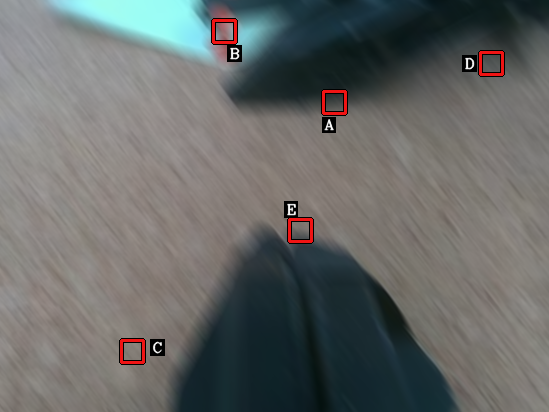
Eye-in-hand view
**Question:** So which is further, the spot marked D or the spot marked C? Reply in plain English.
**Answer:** I think the spot marked D.

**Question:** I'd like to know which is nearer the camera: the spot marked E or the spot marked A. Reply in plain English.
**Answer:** The spot marked E is closer.

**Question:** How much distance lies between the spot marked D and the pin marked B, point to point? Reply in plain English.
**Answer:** About 7.6 cm.

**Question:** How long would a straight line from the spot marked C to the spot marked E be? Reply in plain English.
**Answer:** I get 4.2 cm.

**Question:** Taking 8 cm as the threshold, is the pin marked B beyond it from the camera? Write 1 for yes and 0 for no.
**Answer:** 1

